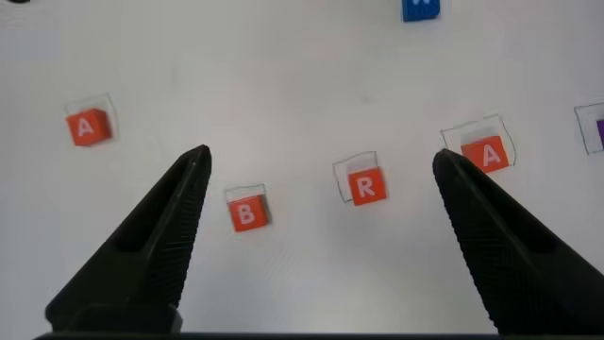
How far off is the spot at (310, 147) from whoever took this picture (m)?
0.294 m
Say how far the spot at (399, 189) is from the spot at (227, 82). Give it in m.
0.196 m
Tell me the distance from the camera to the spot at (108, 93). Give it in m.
0.309 m
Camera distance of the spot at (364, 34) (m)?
0.290 m
